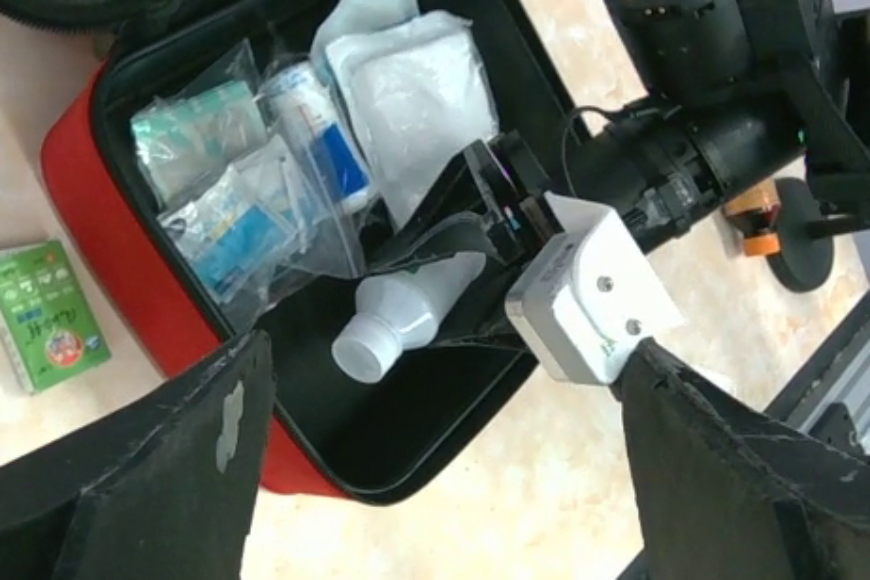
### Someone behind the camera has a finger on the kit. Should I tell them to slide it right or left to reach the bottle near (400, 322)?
right

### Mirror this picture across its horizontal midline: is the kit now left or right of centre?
left

